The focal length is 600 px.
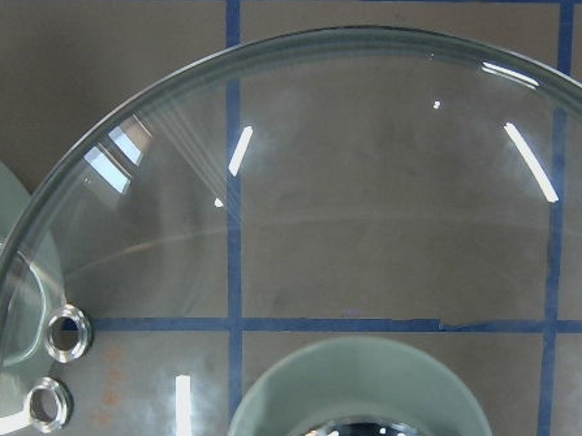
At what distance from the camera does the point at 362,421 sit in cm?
14.8

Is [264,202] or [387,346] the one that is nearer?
[387,346]

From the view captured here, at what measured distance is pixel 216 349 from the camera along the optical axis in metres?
0.444

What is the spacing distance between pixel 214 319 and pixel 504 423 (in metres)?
0.235

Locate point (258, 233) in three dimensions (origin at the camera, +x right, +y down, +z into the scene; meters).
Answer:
(-0.024, 0.012, 0.443)

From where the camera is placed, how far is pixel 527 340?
44.4 cm

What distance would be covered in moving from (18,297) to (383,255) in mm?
273

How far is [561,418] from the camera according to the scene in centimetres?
44.6

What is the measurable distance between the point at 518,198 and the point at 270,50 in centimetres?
21.5

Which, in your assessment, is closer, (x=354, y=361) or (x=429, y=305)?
(x=354, y=361)

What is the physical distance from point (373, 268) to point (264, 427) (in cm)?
28.6

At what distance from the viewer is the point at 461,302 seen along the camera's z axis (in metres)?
0.442

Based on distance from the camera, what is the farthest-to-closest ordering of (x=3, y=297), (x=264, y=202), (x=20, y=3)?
(x=20, y=3) > (x=264, y=202) > (x=3, y=297)

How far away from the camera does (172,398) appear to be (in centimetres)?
41.8

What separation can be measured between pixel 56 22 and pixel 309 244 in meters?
0.237

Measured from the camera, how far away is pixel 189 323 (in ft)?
1.473

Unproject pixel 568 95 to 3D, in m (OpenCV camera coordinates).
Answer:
(0.100, -0.044, 0.216)

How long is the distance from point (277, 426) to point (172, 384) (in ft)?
0.904

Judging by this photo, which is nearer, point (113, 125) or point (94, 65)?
point (113, 125)

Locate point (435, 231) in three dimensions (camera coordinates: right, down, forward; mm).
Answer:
(106, 10, 438)

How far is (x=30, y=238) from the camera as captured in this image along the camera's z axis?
22.6 cm

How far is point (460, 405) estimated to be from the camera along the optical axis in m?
0.165

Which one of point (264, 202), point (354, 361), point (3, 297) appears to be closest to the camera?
point (354, 361)
